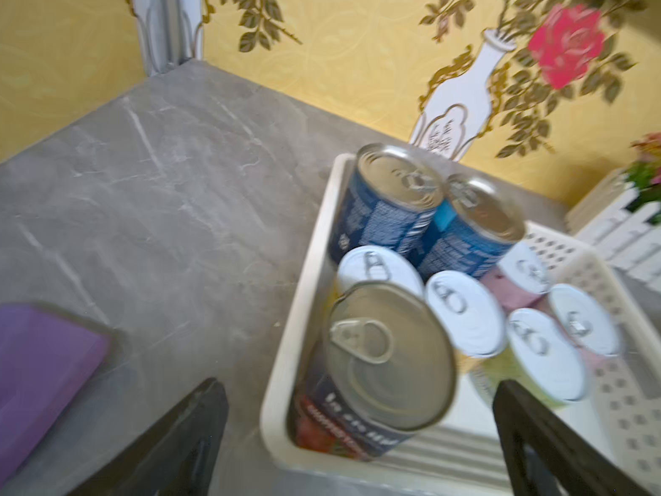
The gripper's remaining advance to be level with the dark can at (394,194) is 16 centimeters.
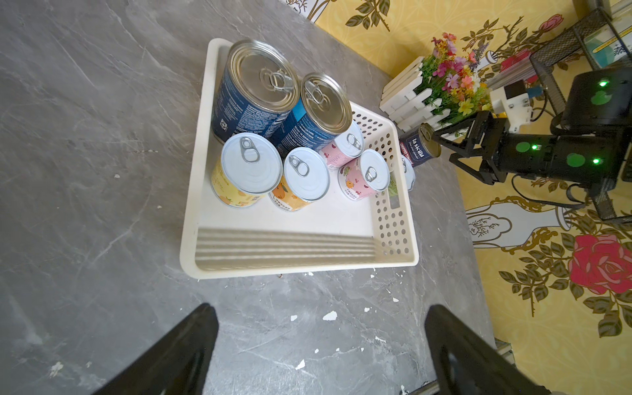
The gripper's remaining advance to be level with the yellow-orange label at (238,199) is 18 centimeters.
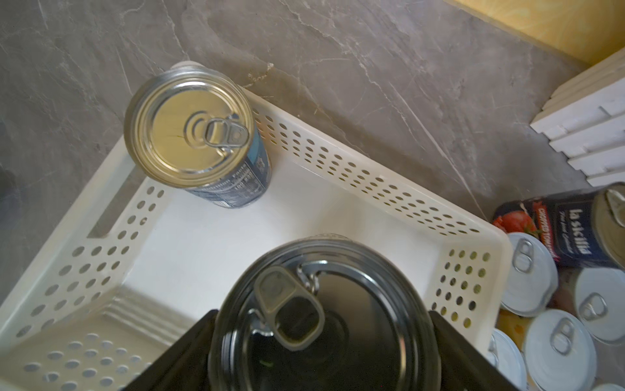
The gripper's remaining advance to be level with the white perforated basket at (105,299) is 9 centimeters.
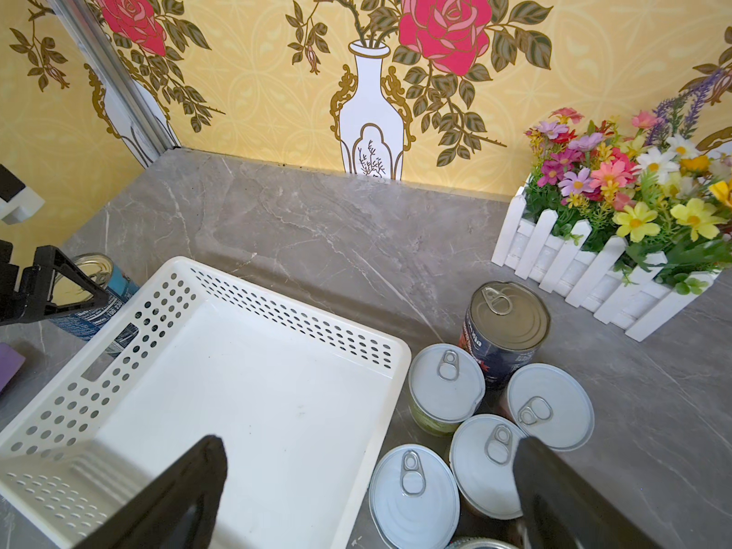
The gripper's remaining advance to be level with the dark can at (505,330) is 18 centimeters.
